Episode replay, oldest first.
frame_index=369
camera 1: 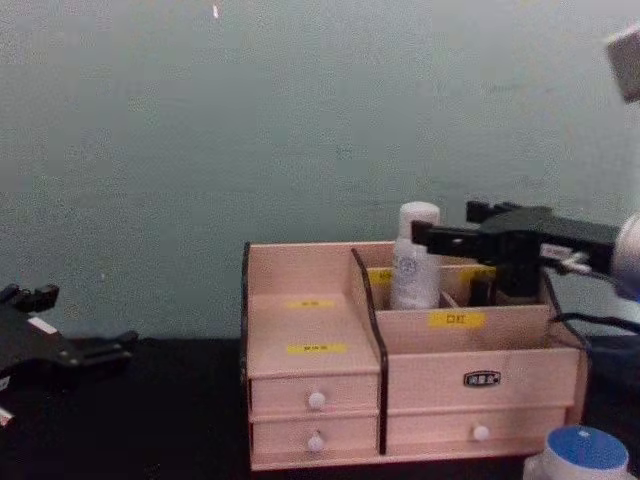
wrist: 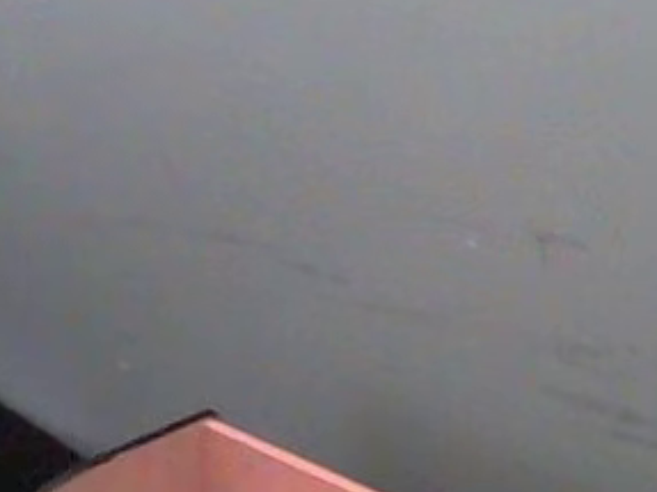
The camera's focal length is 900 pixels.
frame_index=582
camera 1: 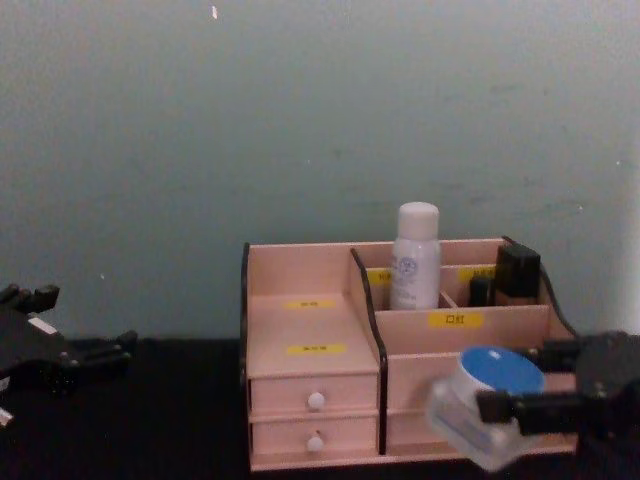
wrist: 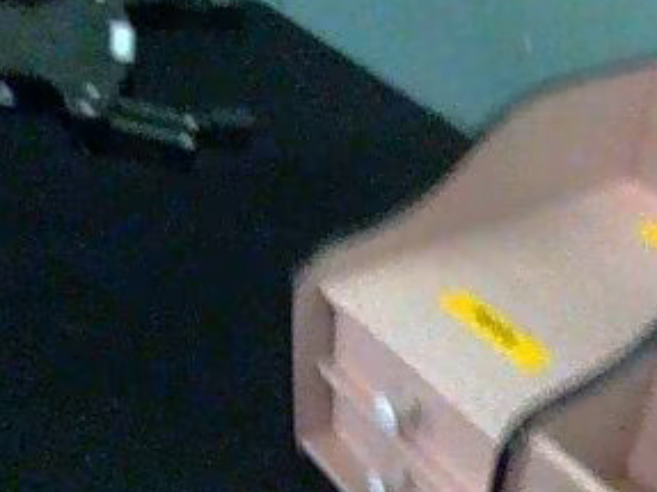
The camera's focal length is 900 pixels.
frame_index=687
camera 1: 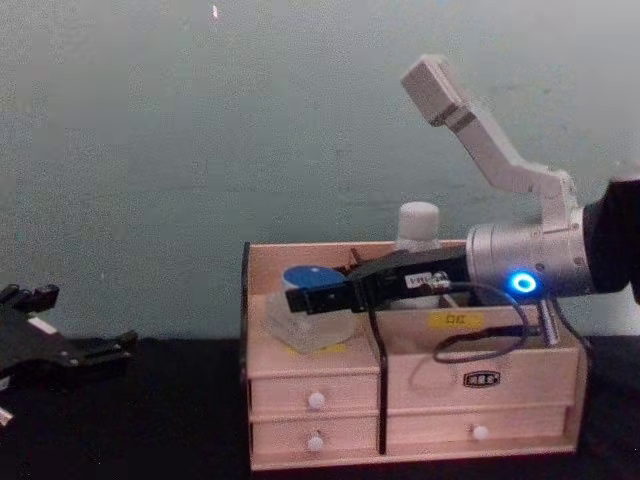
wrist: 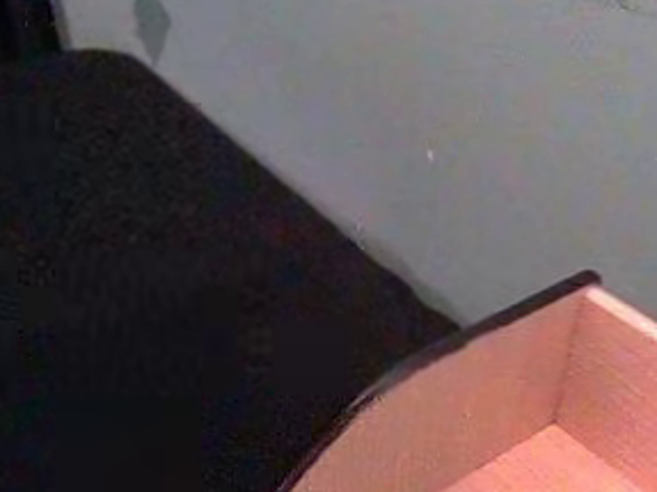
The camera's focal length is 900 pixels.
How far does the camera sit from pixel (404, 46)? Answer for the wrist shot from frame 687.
44.3 cm

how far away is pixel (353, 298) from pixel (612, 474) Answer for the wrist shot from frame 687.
23.2 cm

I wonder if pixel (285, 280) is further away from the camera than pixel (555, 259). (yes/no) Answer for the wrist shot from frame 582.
Yes

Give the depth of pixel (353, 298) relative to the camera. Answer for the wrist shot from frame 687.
48.3 cm

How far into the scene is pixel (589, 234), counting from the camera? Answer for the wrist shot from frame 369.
32.6 cm

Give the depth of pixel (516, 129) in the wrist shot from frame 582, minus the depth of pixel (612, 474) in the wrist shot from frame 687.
9.4 cm

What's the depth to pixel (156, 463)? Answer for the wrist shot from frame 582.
37.0 cm

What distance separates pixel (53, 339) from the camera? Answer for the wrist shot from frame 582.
44.0 cm

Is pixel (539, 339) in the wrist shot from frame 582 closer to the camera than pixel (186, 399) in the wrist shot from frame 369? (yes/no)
Yes

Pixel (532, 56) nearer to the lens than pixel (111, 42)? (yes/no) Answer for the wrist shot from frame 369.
Yes

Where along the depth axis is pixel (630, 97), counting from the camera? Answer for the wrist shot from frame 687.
33.4 cm

